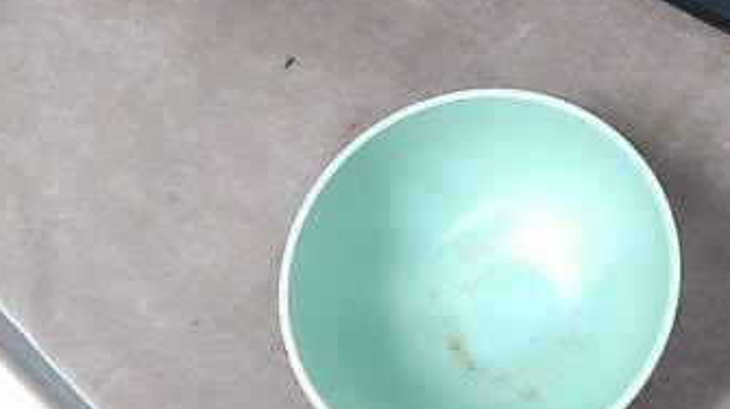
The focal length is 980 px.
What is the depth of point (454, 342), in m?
0.340
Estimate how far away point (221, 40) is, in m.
0.415
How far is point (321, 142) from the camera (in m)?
0.385
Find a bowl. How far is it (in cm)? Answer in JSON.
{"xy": [482, 264], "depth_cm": 34.4}
